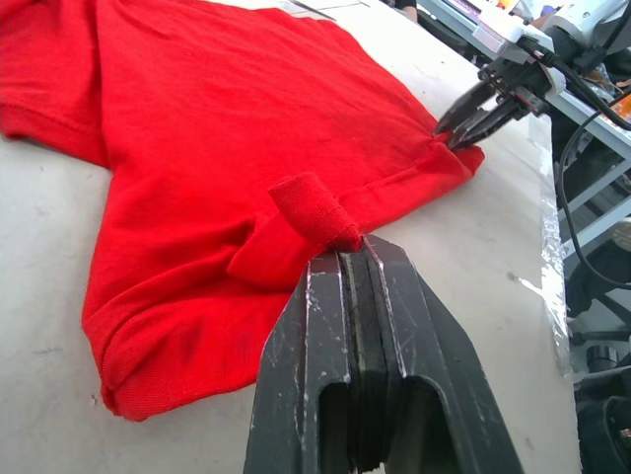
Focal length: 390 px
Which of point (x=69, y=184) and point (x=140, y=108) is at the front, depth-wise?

point (x=69, y=184)

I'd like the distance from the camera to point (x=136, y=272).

about 14.6 cm

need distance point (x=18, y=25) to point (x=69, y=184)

about 12.7 cm

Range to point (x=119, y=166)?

about 19.1 cm

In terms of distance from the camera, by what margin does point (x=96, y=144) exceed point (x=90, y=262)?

about 4.1 cm

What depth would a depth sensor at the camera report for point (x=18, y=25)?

about 22.6 cm

